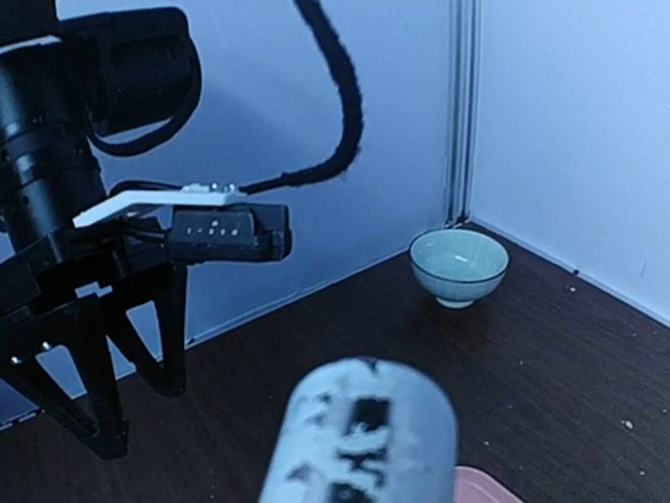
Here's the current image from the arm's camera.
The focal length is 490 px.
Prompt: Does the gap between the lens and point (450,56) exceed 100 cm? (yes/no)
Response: no

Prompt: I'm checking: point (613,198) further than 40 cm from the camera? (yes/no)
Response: yes

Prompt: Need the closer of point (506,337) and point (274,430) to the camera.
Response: point (274,430)

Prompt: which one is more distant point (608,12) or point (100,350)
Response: point (608,12)

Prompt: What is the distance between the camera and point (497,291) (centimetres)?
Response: ~56.2 cm

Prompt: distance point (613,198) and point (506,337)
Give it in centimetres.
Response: ~23.1 cm

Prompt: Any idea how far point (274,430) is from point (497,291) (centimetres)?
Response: ~31.3 cm

